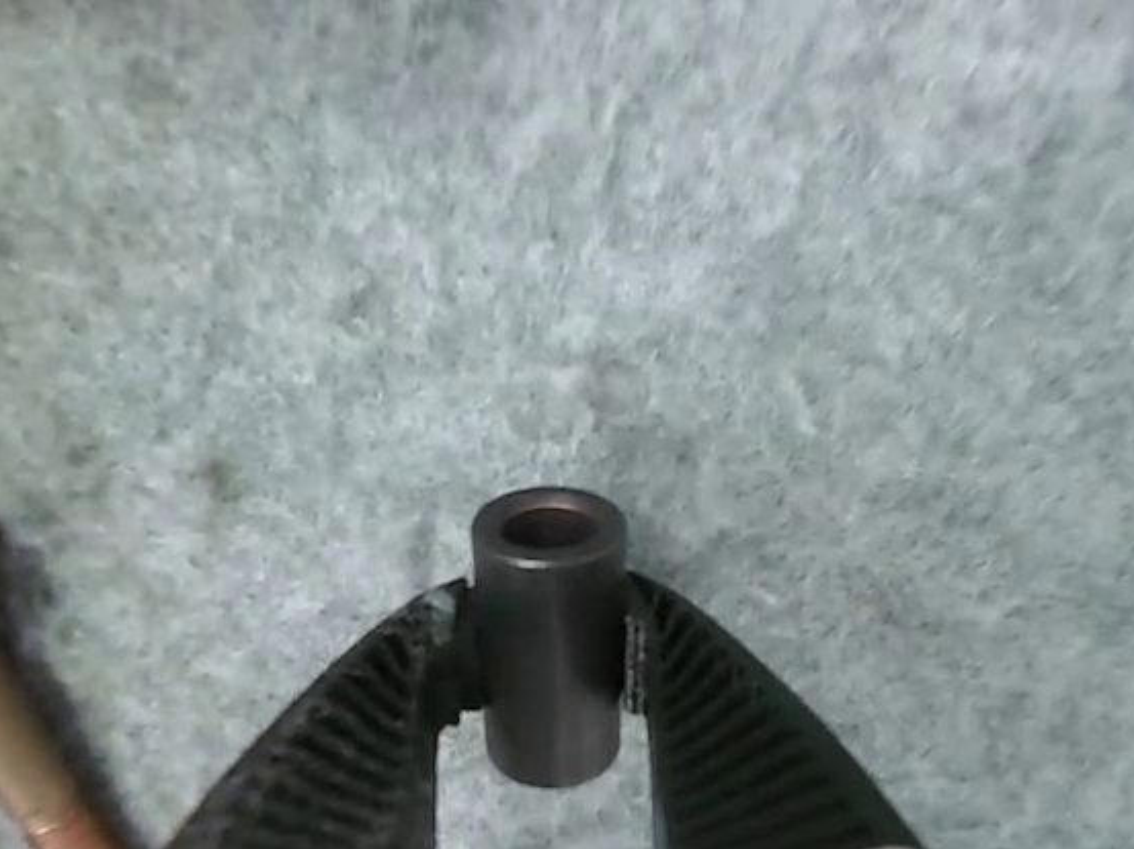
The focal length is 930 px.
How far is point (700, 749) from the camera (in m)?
0.10
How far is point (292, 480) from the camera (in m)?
0.13
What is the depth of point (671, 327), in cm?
12.9
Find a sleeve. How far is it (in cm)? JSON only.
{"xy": [552, 585], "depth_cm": 11.2}
